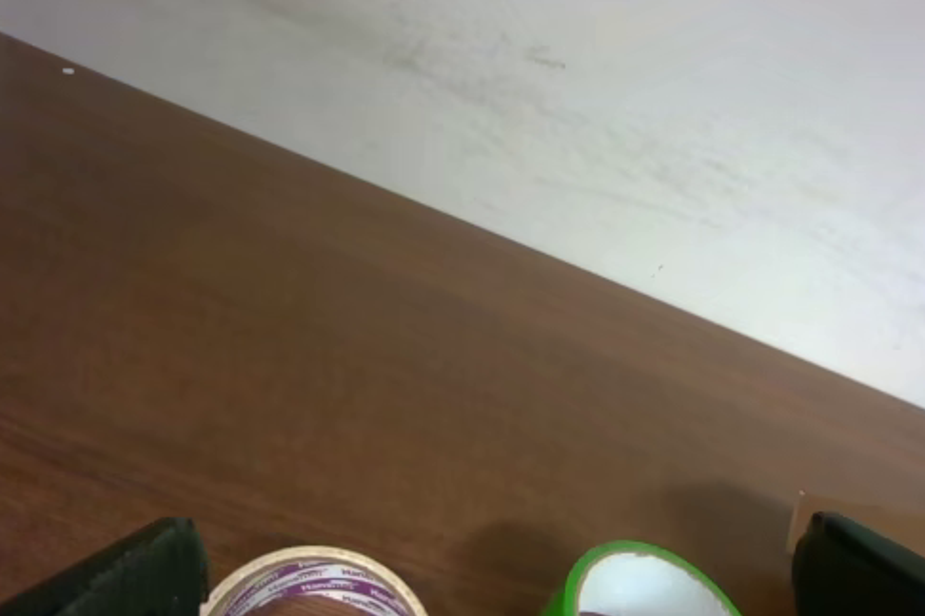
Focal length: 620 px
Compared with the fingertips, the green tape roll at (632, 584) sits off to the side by 2 inches to the right.
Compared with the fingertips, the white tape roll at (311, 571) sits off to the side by 3 inches to the left.
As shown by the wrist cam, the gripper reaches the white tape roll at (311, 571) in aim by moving down.
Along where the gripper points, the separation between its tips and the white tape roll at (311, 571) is 4 inches.
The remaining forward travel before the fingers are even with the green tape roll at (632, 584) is 5 inches.
